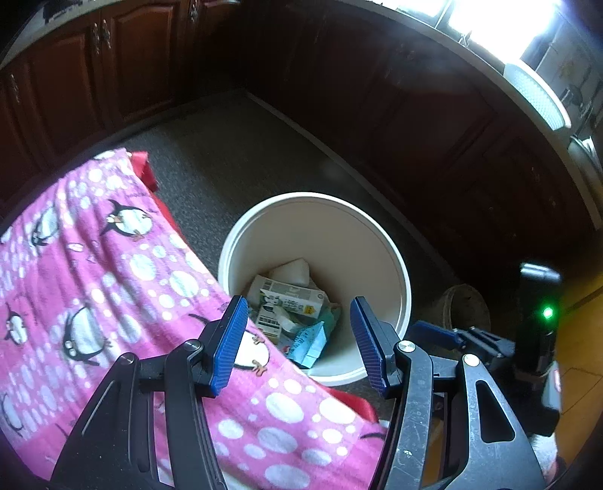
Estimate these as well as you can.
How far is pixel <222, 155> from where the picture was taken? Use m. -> The camera is 0.970 m from pixel <222, 155>.
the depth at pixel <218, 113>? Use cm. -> It's 110.9 cm away.
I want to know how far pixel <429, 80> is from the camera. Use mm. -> That's 559 mm.
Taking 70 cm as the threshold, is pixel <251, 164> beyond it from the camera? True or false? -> true
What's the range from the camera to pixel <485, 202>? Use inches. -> It's about 26.4 in away.
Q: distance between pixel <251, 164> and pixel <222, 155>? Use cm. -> Roughly 14.8 cm.
